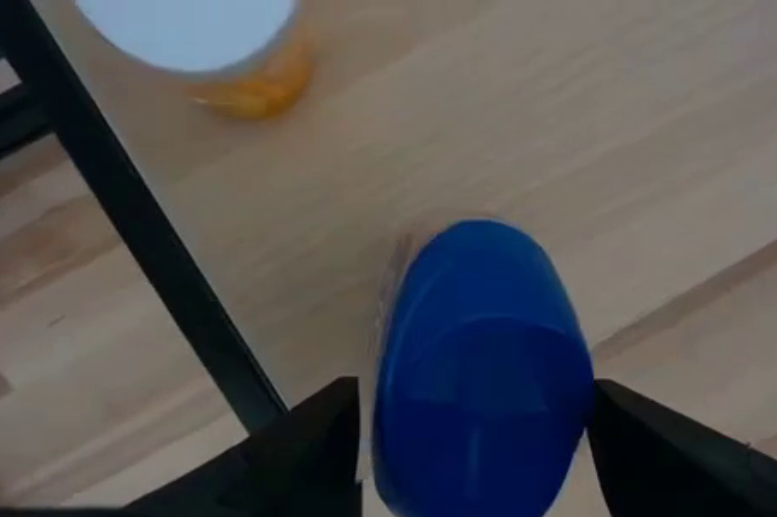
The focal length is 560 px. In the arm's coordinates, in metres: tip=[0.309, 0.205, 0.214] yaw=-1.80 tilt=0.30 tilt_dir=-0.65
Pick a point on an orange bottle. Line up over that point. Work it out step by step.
Orange bottle: at (233, 48)
Spot straight below the gripper: (484, 409)
Error right in the picture ≈ -0.047 m
Error up in the picture ≈ 0.069 m
Picture right, in the arm's axes = (cos(yaw), sin(yaw)) = (cos(-1.80), sin(-1.80)) = (-0.227, -0.974)
Picture up, in the arm's axes = (-sin(yaw), cos(yaw)) = (0.974, -0.227)
Move = error right × picture right + error up × picture up = -0.047 × (-0.227, -0.974) + 0.069 × (0.974, -0.227) = (0.078, 0.030) m
Goal = tip + move = (0.309, 0.205) + (0.078, 0.030) = (0.387, 0.235) m
Length of the move = √(0.078² + 0.030²) = 0.084 m
Lined up already (within 0.02 m)? 0.084 ≥ 0.02, so no
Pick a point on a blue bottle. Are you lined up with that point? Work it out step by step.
Blue bottle: at (481, 377)
Spot straight below the gripper: (484, 409)
Error right in the picture ≈ -0.003 m
Error up in the picture ≈ 0.010 m
Picture right, in the arm's axes = (cos(yaw), sin(yaw)) = (cos(-1.80), sin(-1.80)) = (-0.227, -0.974)
Picture up, in the arm's axes = (-sin(yaw), cos(yaw)) = (0.974, -0.227)
Move = error right × picture right + error up × picture up = -0.003 × (-0.227, -0.974) + 0.010 × (0.974, -0.227) = (0.010, 0.001) m
Goal = tip + move = (0.309, 0.205) + (0.010, 0.001) = (0.319, 0.206) m
Length of the move = √(0.010² + 0.001²) = 0.010 m
Lined up (within 0.02 m)? 0.010 < 0.02, so yes
